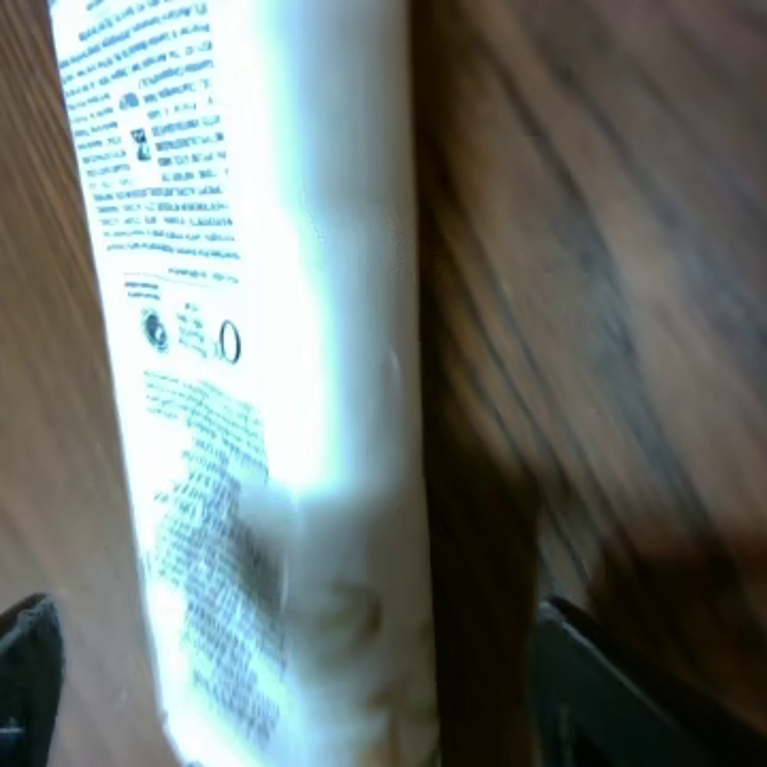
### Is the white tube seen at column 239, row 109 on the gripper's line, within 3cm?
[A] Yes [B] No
B

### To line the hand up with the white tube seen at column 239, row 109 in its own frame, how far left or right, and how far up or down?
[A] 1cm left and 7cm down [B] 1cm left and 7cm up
B

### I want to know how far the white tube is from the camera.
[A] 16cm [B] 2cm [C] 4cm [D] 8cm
D

